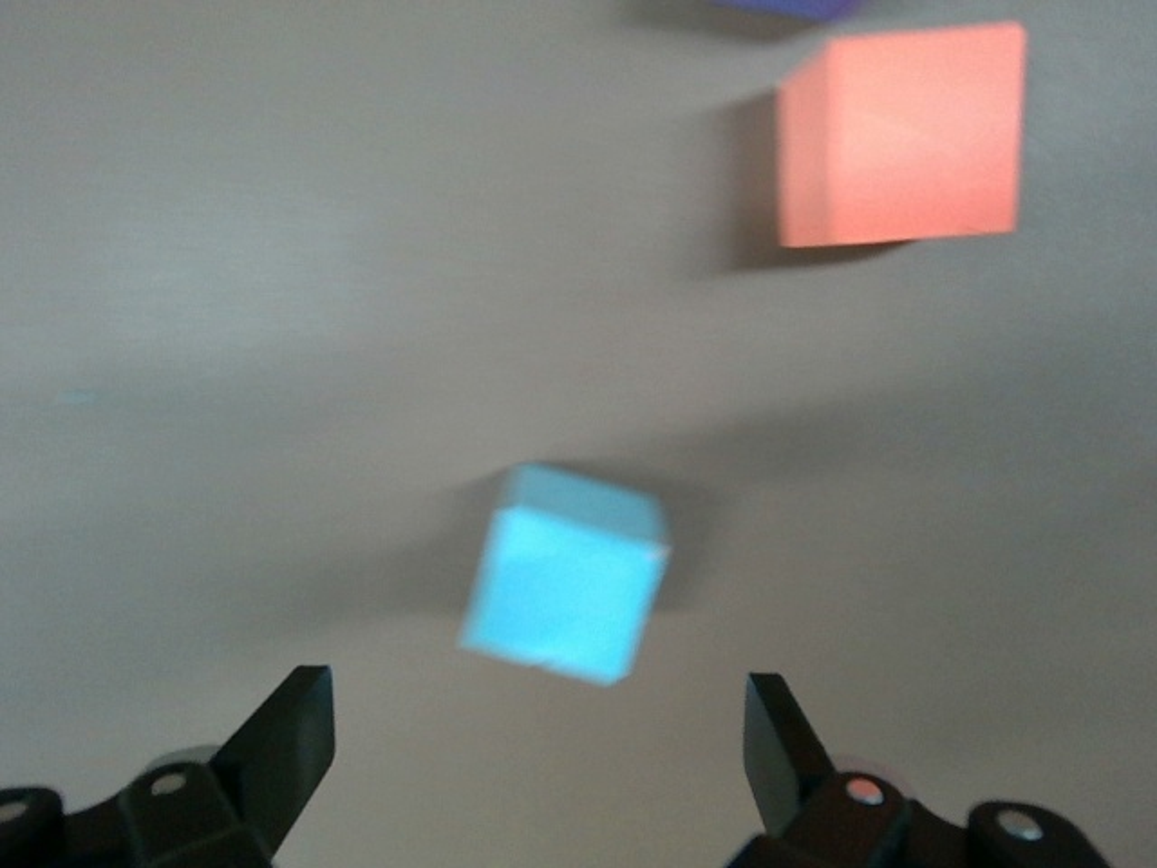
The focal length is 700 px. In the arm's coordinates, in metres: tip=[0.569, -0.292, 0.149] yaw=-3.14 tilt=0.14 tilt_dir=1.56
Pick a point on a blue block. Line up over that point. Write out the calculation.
Blue block: at (575, 543)
Going straight down, the gripper lands at: (556, 546)
Offset right in the picture ≈ 0.007 m
Offset up in the picture ≈ 0.002 m
Picture right, in the arm's axes = (cos(yaw), sin(yaw)) = (cos(-3.14), sin(-3.14)) = (-1.000, -0.002)
Picture up, in the arm's axes = (-sin(yaw), cos(yaw)) = (0.002, -1.000)
Move = offset right × picture right + offset up × picture up = 0.007 × (-1.000, -0.002) + 0.002 × (0.002, -1.000) = (-0.007, -0.002) m
Goal = tip + move = (0.569, -0.292) + (-0.007, -0.002) = (0.562, -0.294) m
Length of the move = √((-0.007)² + (-0.002)²) = 0.007 m
Already lined up (within 0.02 m)? 0.007 < 0.02, so yes
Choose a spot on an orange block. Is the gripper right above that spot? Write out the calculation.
Orange block: at (897, 125)
Going straight down, the gripper lands at: (556, 546)
Offset right in the picture ≈ 0.114 m
Offset up in the picture ≈ 0.145 m
Picture right, in the arm's axes = (cos(yaw), sin(yaw)) = (cos(-3.14), sin(-3.14)) = (-1.000, -0.002)
Picture up, in the arm's axes = (-sin(yaw), cos(yaw)) = (0.002, -1.000)
Move = offset right × picture right + offset up × picture up = 0.114 × (-1.000, -0.002) + 0.145 × (0.002, -1.000) = (-0.114, -0.145) m
Goal = tip + move = (0.569, -0.292) + (-0.114, -0.145) = (0.455, -0.437) m
Length of the move = √((-0.114)² + (-0.145)²) = 0.184 m
Lined up (within 0.02 m)? 0.184 ≥ 0.02, so no
